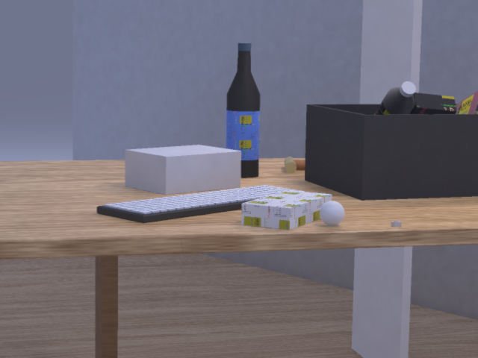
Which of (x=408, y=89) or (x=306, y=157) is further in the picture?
(x=306, y=157)

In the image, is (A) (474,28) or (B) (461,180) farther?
(A) (474,28)

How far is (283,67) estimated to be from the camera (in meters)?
5.808

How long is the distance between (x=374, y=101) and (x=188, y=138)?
2.269m

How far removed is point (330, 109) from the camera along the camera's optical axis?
2.390 metres

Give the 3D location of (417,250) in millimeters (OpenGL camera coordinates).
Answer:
(826, -331, -5269)

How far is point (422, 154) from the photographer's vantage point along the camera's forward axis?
7.499 ft

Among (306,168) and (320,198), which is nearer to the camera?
(320,198)

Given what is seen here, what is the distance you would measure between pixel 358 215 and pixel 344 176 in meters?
0.270

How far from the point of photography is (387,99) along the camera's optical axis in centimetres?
235.7

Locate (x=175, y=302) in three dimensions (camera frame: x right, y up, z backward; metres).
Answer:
(-0.293, -0.573, -5.267)

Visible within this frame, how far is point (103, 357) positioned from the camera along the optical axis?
3748 mm

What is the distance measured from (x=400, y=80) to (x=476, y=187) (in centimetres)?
172.6

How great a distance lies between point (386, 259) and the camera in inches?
164.43

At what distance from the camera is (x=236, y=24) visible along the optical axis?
6038mm

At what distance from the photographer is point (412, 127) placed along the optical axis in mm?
2271

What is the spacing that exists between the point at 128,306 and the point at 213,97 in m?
1.505
